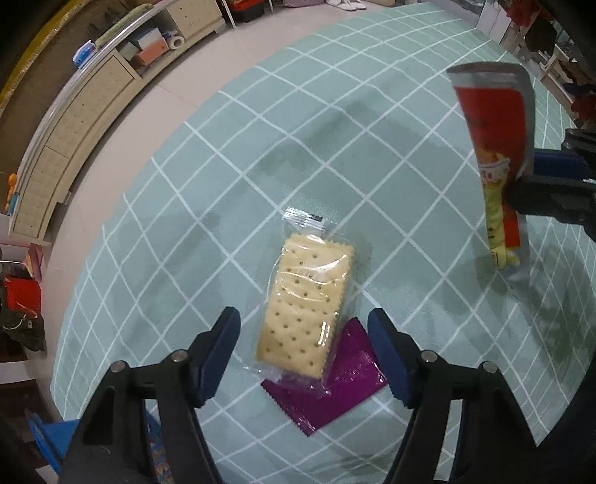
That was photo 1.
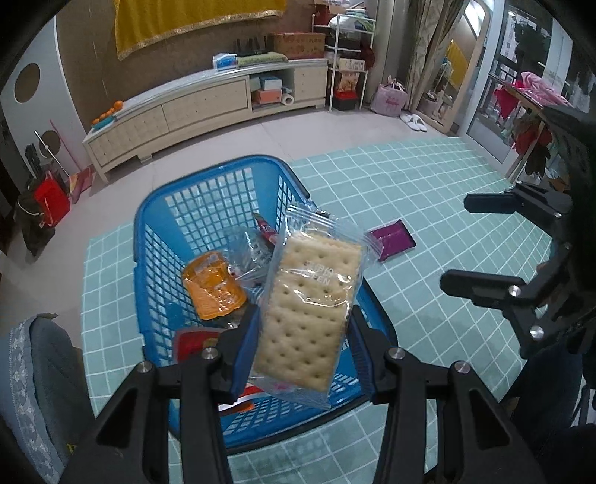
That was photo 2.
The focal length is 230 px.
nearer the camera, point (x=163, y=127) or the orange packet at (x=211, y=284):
orange packet at (x=211, y=284)
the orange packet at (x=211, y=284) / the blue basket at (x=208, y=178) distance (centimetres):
12
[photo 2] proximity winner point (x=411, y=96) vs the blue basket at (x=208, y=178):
blue basket at (x=208, y=178)
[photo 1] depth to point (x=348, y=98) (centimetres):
16
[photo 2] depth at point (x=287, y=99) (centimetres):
134
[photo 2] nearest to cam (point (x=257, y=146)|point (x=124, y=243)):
point (x=124, y=243)
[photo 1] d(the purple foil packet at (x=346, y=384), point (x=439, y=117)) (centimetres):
22
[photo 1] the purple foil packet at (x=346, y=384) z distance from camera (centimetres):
13
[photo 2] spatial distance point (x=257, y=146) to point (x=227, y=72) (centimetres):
54
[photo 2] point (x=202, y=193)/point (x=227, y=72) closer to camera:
point (x=202, y=193)
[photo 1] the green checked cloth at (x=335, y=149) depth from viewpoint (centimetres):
15
